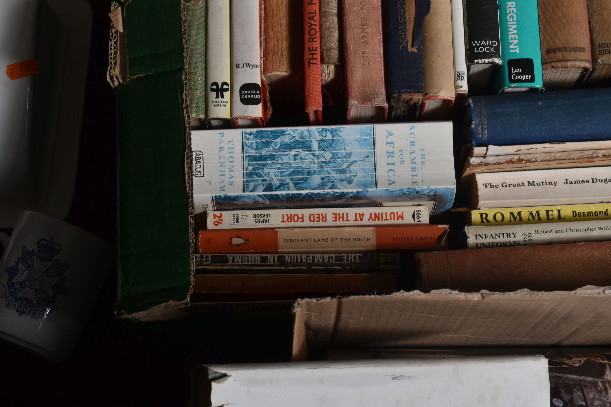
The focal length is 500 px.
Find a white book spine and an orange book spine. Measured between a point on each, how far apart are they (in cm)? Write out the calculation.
White book spine: pixel (318, 218), depth ≈ 38.4 cm
Orange book spine: pixel (322, 239), depth ≈ 38.0 cm
Gap across the image ≈ 1.6 cm
Depth gap = 38.4 - 38.0 = 0.4 cm
Total distance = √(gap across the image² + depth gap²) = √(1.6² + 0.4²) = 1.6 cm
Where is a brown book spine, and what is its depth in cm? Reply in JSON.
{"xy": [295, 284], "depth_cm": 38.0}
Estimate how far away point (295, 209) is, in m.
0.387
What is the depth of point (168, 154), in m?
0.310
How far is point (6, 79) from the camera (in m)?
0.507
